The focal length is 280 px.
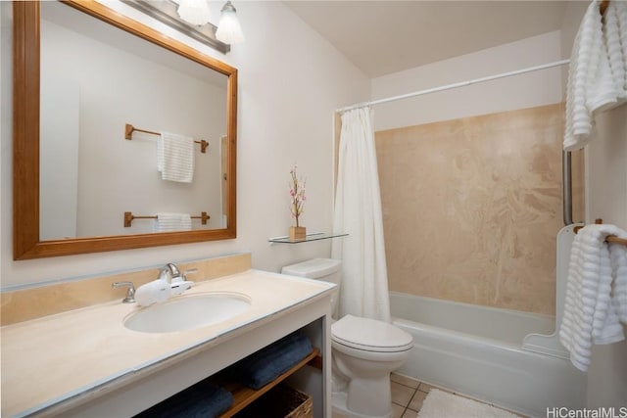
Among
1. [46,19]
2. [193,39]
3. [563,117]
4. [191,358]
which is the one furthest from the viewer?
[563,117]

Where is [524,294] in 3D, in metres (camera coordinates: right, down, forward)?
(1.63, 0.66, 2.16)

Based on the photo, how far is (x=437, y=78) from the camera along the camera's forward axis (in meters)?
2.61

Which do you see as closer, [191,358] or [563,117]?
[191,358]

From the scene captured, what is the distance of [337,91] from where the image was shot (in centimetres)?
239

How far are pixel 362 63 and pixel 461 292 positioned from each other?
2245mm

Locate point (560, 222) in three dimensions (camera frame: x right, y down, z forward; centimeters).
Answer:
(182, 10, 206)

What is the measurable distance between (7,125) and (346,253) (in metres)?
1.85

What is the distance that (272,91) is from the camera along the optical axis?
5.76 ft

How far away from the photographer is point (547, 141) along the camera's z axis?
2117mm

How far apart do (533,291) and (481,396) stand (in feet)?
3.04

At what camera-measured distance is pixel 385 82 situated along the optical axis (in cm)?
288

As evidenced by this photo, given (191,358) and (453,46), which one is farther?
(453,46)

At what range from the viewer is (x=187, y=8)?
1189 mm

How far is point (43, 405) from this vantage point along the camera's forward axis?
495mm

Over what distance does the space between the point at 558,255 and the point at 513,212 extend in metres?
0.73

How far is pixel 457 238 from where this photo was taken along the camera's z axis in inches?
95.8

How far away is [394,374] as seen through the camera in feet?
6.63

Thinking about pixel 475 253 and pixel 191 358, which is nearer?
pixel 191 358

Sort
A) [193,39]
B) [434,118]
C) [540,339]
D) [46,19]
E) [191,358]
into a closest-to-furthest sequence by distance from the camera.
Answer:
[191,358]
[46,19]
[193,39]
[540,339]
[434,118]

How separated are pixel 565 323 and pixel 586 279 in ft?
0.80

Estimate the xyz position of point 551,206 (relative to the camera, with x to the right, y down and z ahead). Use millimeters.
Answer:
(1783, -22, 2098)

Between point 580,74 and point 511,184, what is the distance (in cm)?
142
